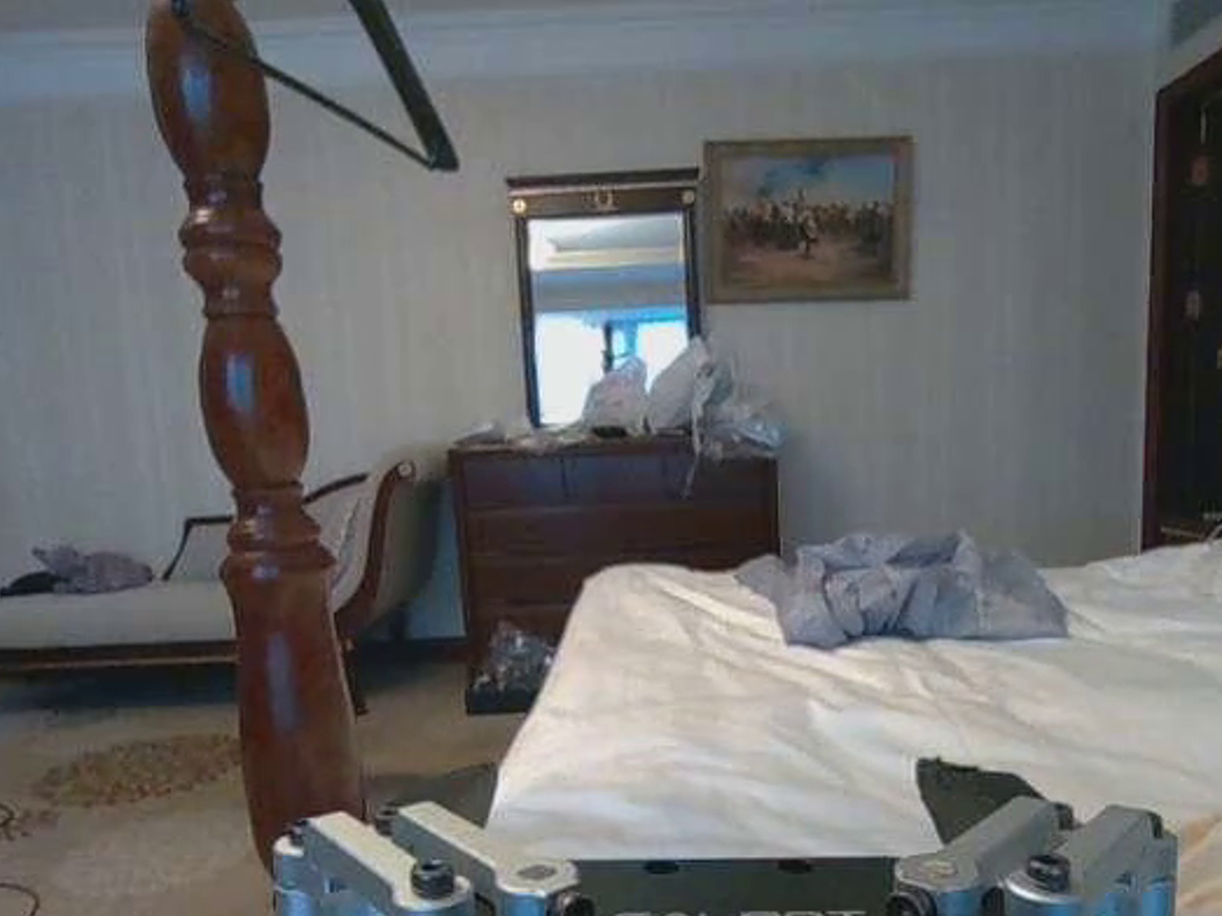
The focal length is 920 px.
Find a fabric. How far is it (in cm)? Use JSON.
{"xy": [861, 585], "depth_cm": 128.8}
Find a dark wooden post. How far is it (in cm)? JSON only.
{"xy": [300, 767], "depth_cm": 76.3}
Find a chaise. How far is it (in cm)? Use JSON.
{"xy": [379, 519], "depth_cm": 303.8}
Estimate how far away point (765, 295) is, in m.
3.662
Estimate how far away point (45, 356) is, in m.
3.648
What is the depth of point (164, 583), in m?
3.586
